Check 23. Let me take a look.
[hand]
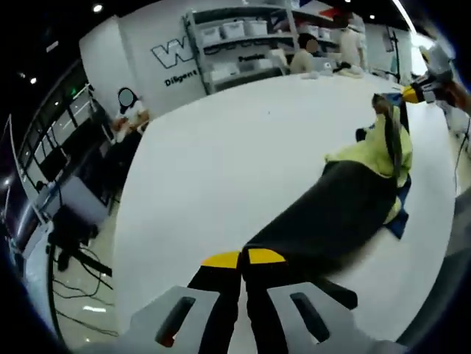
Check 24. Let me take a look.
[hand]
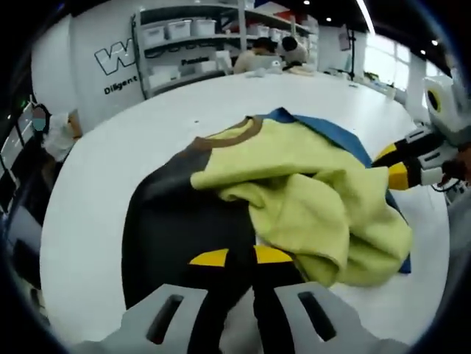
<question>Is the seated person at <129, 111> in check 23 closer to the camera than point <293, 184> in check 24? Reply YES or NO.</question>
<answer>NO</answer>
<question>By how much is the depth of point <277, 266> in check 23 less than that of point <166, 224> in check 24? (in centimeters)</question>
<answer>5.9 centimeters</answer>
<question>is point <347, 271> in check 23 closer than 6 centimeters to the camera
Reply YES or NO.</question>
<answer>NO</answer>
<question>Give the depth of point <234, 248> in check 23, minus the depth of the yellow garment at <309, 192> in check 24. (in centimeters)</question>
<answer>7.1 centimeters</answer>
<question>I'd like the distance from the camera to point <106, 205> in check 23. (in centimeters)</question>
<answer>141.8 centimeters</answer>
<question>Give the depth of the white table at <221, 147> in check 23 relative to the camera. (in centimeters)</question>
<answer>36.4 centimeters</answer>
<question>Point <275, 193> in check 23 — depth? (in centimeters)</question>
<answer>23.3 centimeters</answer>
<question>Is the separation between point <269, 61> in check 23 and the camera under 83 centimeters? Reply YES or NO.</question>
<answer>NO</answer>
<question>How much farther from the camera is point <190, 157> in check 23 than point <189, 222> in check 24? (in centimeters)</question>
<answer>23.0 centimeters</answer>
